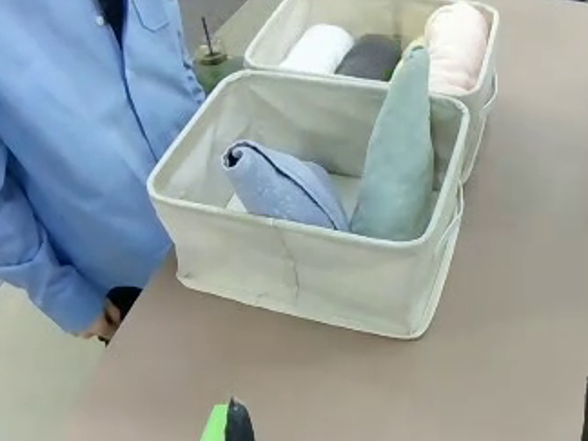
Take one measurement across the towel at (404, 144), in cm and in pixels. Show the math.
Actual size: about 6.4 cm
Edges: (370, 137), (432, 151)
Apparent size = sqrt((432 - 370)^2 + (151 - 137)^2) = 64 px
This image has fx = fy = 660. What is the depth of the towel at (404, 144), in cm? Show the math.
Distance from the camera = focal length * actual size / apparent size = 660 * 6.4 / 64 = 66.0 cm
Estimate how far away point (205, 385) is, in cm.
61.3
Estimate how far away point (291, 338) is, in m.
0.65
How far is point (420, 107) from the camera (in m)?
0.62
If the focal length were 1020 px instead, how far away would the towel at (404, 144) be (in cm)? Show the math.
Distance from the camera = focal length * actual size / apparent size = 1020 * 6.4 / 64 = 102.0 cm
